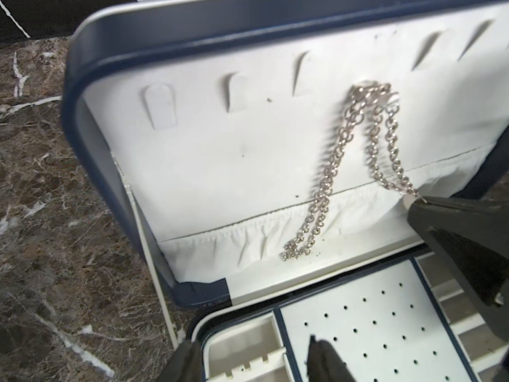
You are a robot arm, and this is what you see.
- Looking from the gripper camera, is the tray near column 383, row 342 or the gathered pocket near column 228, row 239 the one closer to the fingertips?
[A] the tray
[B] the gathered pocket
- [B] the gathered pocket
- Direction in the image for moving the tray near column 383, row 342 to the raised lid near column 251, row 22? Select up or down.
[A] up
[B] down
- [A] up
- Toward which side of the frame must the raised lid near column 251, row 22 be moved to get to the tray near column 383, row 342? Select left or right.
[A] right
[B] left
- [A] right
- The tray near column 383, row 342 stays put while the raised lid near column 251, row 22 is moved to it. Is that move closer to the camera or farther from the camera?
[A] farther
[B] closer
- [A] farther
